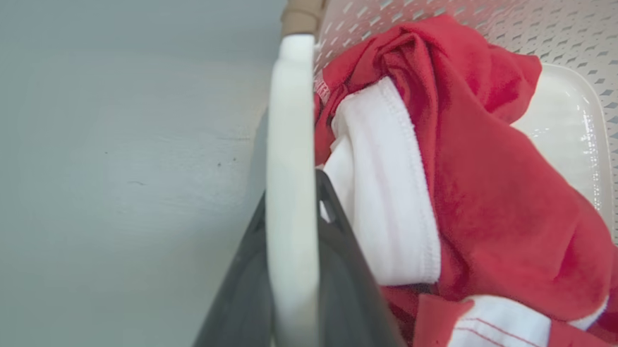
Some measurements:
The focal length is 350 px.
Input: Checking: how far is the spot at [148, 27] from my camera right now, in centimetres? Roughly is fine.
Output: 21 centimetres
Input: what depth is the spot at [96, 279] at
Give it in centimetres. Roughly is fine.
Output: 21 centimetres
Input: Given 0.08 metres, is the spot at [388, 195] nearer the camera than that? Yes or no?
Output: no
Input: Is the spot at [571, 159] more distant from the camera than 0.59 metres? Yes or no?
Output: no
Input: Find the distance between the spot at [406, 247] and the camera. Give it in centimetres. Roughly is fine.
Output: 14 centimetres
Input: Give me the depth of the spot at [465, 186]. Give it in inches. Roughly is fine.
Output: 5 inches
